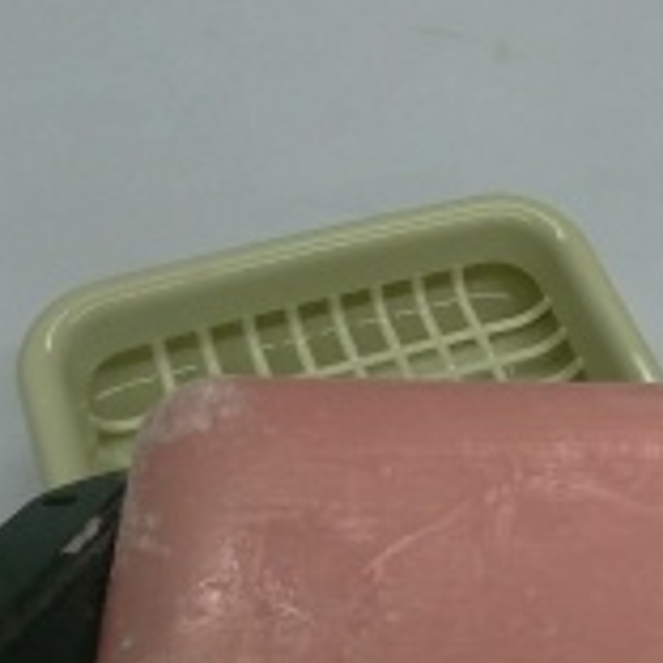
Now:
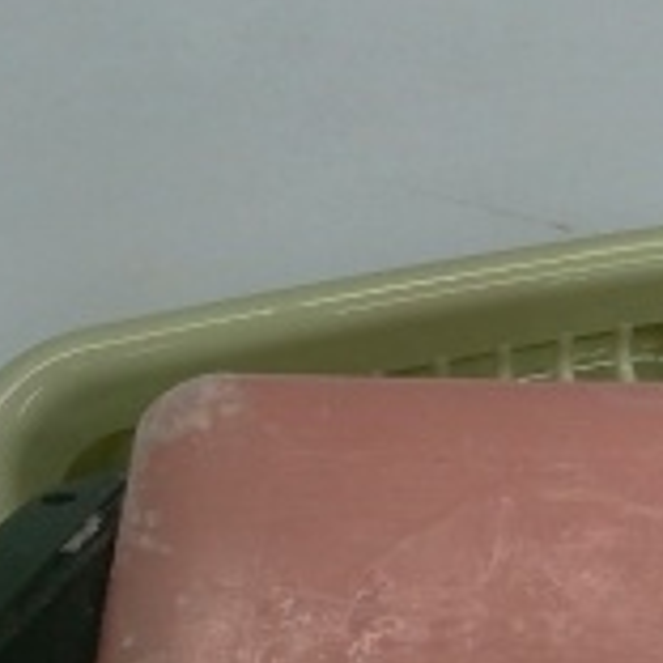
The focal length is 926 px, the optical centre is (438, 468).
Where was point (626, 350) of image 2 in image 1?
[461, 287]
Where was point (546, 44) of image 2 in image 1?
[406, 100]
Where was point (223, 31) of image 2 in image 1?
[172, 107]
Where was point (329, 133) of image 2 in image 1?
[253, 170]
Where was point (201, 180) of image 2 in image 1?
[164, 206]
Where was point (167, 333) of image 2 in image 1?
[154, 280]
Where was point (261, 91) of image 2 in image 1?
[202, 145]
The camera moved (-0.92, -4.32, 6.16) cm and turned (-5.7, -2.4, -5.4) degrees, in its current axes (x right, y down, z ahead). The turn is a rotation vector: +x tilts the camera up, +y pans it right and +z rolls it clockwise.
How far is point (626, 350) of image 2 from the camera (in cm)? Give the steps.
In image 1: (461, 287)
Lens distortion: small
Without the rotation = (461, 287) rotated by (5.7, 2.4, 5.4) degrees = (523, 194)
Disparity in y = 194 − 350 = -156 px
Pixels from centre = 194 − 468 = -274 px
Depth = (focal length × move down − pixels from centre × move ahead) ÷ disparity = (926 × (-4.32) − (-274) × 6.16) ÷ (-156) = (-4000.32 − (-1687.84)) ÷ (-156) = -2312.48 ÷ (-156) = 14.8 cm
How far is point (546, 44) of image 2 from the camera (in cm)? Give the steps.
In image 1: (406, 100)
Lens distortion: small
Without the rotation = (406, 100) rotated by (5.7, 2.4, 5.4) degrees = (485, -11)
Disparity in x = 485 − 546 = -61 px
Pixels from centre = 485 − 438 = 47 px
Depth = (focal length × move right − pixels from centre × move ahead) ÷ disparity = (926 × (-0.92) − 47 × 6.16) ÷ (-61) = (-851.92 − 289.52) ÷ (-61) = -1141.44 ÷ (-61) = 18.7 cm
